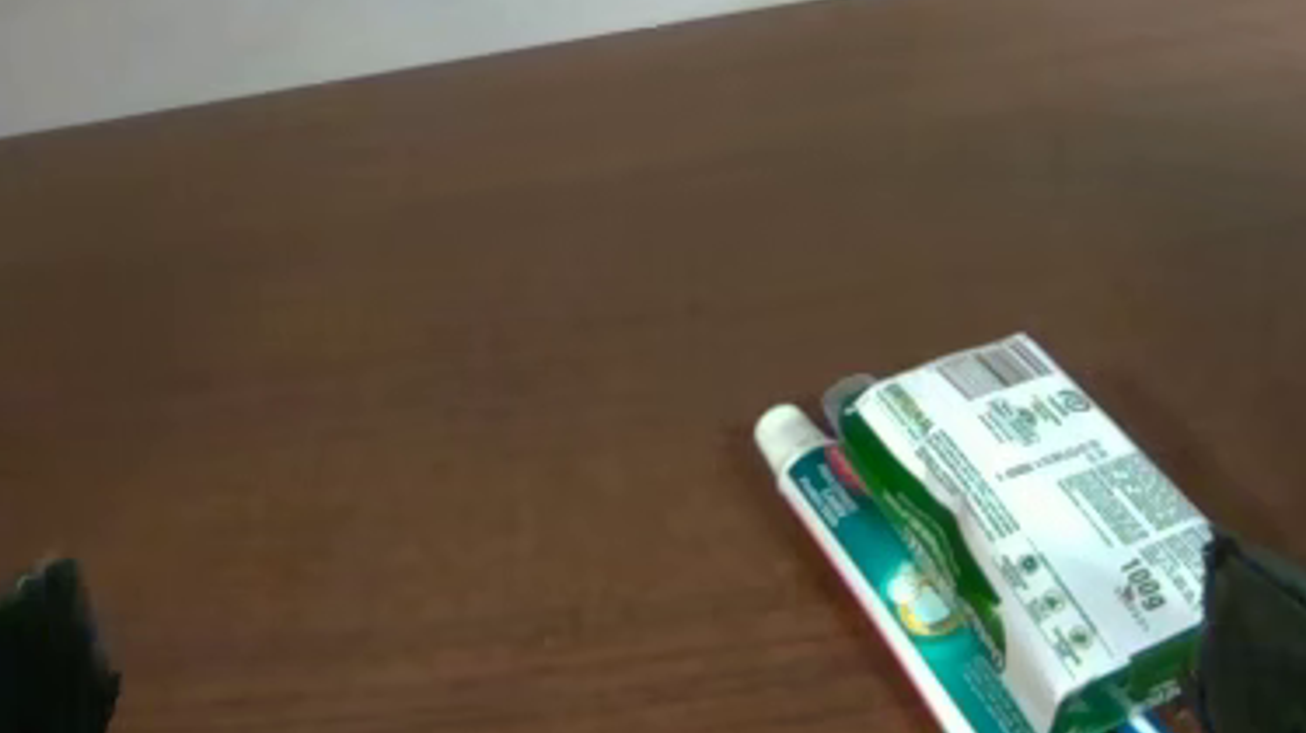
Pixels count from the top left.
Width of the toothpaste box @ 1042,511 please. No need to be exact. Maybe 2 in.
